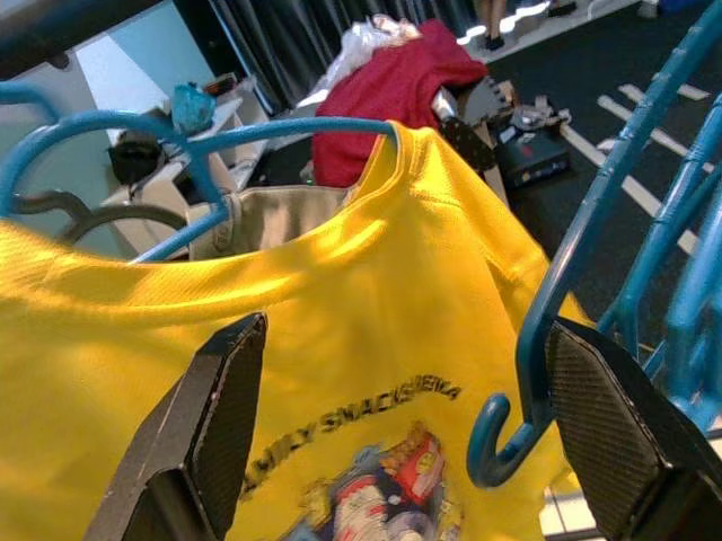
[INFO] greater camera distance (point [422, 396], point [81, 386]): point [422, 396]
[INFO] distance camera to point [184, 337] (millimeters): 213
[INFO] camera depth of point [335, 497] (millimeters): 321
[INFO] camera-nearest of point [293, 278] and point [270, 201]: point [293, 278]
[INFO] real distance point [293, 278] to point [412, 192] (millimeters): 88
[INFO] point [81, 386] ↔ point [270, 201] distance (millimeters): 137
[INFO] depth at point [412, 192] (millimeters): 270
